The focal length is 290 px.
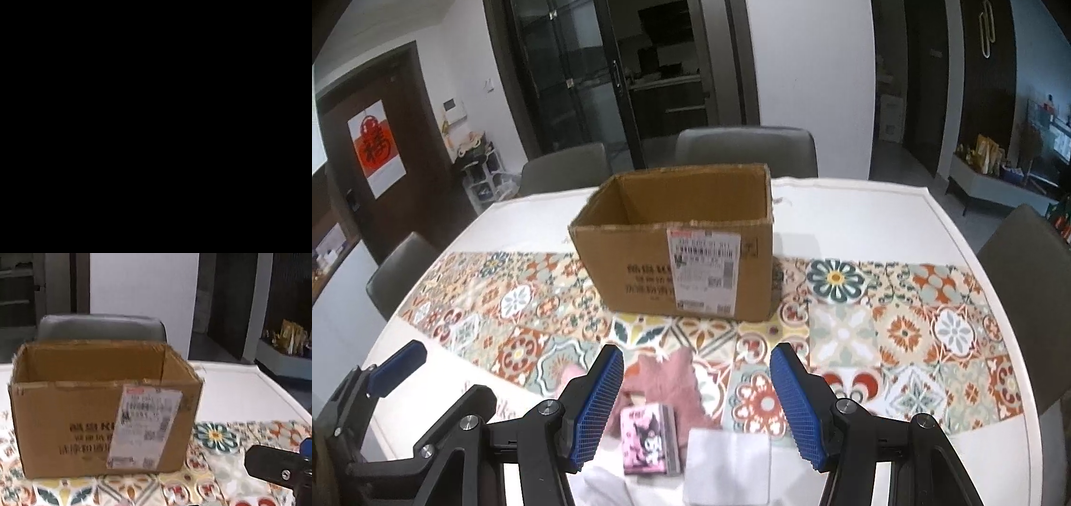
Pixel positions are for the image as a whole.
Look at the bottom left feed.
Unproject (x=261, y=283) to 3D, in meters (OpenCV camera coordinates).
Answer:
(1.085, -0.956, 2.630)

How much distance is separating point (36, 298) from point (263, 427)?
1.528 m

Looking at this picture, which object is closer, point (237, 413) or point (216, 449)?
point (216, 449)

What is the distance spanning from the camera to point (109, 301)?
1.492 metres

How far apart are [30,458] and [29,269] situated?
10.459 feet

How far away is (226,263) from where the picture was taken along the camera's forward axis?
3273 mm

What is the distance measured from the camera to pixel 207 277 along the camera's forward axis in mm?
3617

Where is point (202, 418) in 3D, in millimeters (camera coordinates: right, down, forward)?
(96, 74, 571)

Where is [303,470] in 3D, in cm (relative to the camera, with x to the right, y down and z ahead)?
(6.1, 3.2, 10.1)

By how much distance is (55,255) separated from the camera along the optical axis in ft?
4.804

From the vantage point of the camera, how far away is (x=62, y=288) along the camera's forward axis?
5.056 ft

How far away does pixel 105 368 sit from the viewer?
0.462 meters

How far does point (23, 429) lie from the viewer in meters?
0.312

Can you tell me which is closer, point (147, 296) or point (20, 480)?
point (20, 480)

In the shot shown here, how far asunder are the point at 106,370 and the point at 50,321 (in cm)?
38.4

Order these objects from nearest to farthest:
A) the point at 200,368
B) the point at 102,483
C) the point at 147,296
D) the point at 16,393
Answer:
the point at 16,393 < the point at 102,483 < the point at 200,368 < the point at 147,296

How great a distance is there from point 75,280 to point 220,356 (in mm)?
2114

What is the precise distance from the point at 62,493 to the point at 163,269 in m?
1.373

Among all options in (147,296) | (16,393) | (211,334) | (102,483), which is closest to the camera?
(16,393)

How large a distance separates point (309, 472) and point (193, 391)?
26.0 cm

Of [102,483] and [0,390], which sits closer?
[102,483]

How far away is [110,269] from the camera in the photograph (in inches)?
55.82

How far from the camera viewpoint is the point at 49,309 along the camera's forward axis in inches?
63.99
